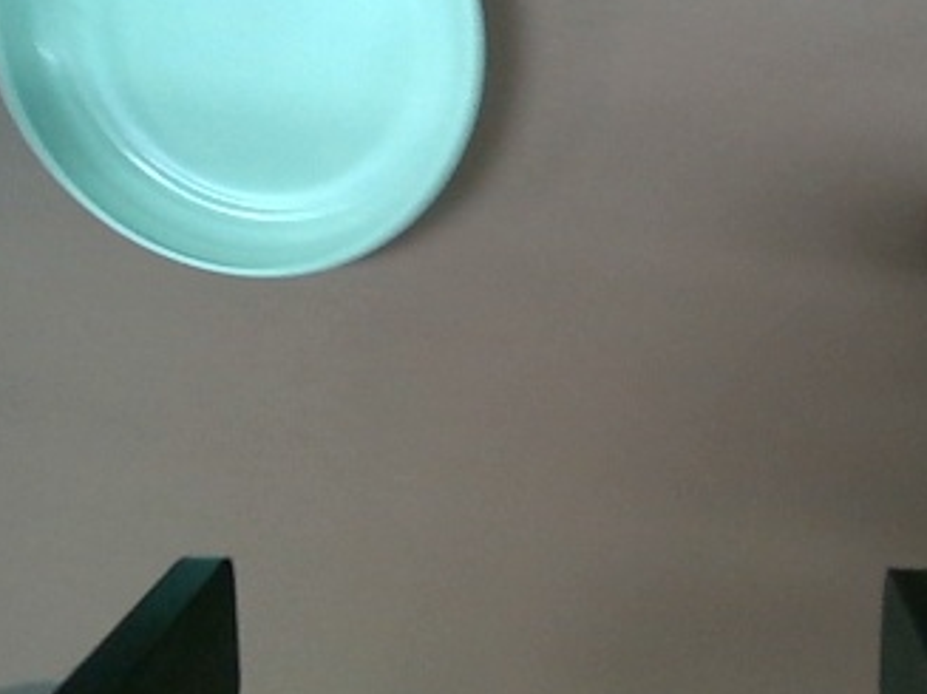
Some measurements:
Q: Lateral shift needed to align the end effector with the plate seen at (233, 15)?
A: Estimate: 149 millimetres left.
Q: Determine, in the wrist camera frame, whether the TCP must shift up or down to point straight at the plate seen at (233, 15).
A: Up.
Q: Project the fingertip-to-plate seen at (233, 15) vector onto the approach axis: how long is it?
A: Something like 286 millimetres.
